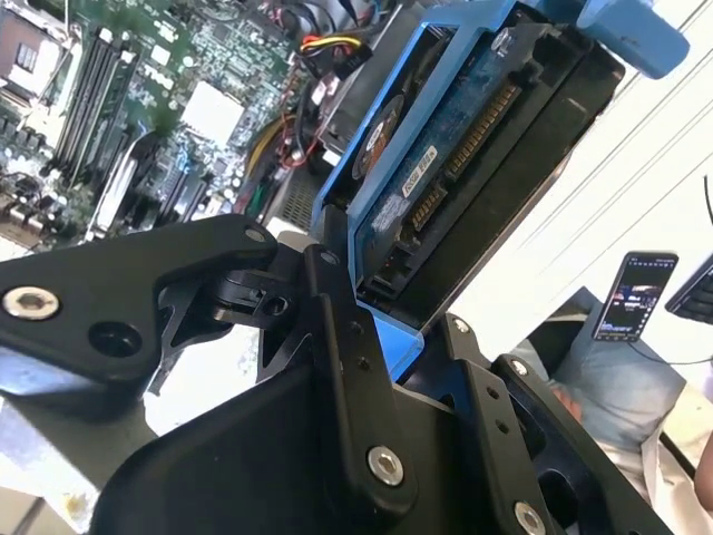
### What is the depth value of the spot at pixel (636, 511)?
8.5 centimetres.

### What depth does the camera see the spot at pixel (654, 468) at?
82.9 centimetres.

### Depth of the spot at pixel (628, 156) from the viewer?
44.6 centimetres.

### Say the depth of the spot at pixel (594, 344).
88.5 centimetres.

